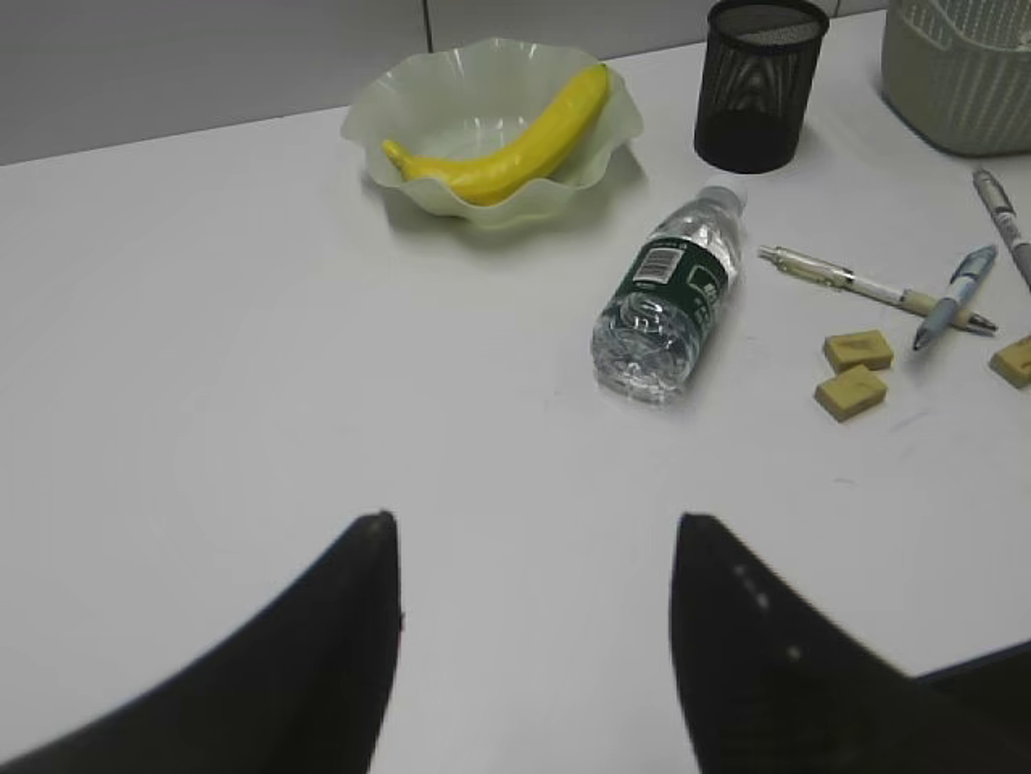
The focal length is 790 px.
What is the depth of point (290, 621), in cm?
8.6
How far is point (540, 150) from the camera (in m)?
0.564
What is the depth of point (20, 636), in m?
0.371
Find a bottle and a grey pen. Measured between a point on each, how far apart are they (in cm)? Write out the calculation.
Bottle: pixel (653, 329), depth ≈ 41.9 cm
Grey pen: pixel (975, 266), depth ≈ 49.1 cm
Gap in the image plane ≈ 21.3 cm
Depth gap = 49.1 - 41.9 = 7.2 cm
Distance = √(gap in the image plane² + depth gap²) = √(21.3² + 7.2²) = 22.5 cm
